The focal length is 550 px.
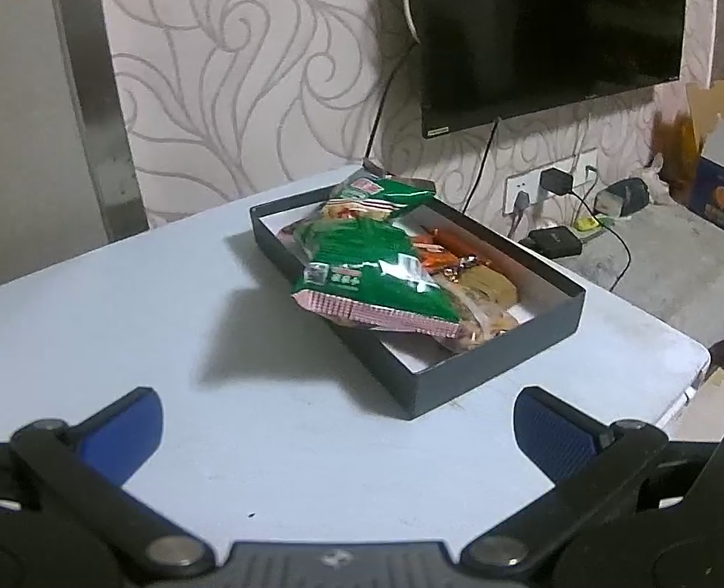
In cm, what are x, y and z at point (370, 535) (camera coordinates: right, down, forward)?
(0.6, 13.9, 29.5)

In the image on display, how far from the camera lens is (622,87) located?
108.9 cm

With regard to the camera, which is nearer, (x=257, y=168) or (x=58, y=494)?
(x=58, y=494)

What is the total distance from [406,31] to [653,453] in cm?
86.6

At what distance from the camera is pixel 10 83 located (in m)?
0.500

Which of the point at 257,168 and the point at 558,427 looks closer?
the point at 558,427

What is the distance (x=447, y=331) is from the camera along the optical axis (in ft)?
1.170

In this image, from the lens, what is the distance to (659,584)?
4.9cm

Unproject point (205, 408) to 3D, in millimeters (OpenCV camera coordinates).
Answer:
(-112, 83, 381)

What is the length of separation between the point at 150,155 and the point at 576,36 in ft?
2.643

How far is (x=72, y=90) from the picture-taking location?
21.46 inches

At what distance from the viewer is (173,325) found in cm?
46.3

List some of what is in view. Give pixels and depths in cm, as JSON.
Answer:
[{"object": "glossy green bag", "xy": [375, 277], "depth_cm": 34.2}, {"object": "pale bench", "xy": [34, 366], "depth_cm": 41.7}]

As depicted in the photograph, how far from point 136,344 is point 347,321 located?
20.4 cm

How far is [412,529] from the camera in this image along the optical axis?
0.977 feet

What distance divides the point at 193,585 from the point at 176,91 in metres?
0.724

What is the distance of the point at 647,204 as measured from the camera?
136.1 centimetres

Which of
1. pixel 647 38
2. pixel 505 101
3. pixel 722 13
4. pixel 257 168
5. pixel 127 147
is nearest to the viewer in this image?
pixel 127 147
